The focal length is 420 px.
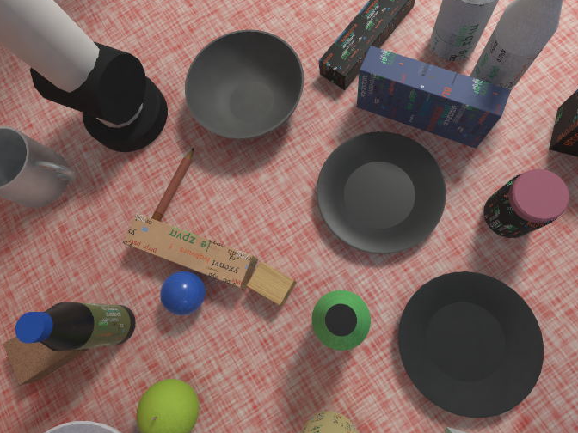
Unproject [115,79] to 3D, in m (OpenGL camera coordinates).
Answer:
(-0.212, 0.168, -0.518)

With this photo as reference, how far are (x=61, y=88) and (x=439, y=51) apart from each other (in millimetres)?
507

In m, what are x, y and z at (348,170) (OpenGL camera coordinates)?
(0.084, 0.064, -0.580)

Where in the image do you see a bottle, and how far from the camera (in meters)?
[526,26], 0.440 meters

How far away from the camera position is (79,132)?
0.66 meters

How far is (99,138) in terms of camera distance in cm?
60.9

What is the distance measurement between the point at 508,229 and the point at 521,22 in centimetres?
23.4

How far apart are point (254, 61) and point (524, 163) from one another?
411mm

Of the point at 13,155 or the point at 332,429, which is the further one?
the point at 13,155

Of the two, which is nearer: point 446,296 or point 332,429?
point 332,429

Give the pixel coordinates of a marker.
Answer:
(173, 186)

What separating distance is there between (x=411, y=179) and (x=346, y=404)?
1.003ft

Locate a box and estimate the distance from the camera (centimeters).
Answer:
(429, 97), 50.6 centimeters

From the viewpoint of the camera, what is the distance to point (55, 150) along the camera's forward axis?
2.141 ft

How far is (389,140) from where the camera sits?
1.878ft

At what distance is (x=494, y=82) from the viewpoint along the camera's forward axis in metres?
0.53

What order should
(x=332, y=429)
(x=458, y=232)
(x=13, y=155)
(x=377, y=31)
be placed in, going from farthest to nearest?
(x=13, y=155) > (x=377, y=31) > (x=458, y=232) > (x=332, y=429)

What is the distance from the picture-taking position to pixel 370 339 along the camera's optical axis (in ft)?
1.74

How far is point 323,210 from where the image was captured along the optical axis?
558 mm

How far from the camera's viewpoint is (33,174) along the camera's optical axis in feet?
1.87
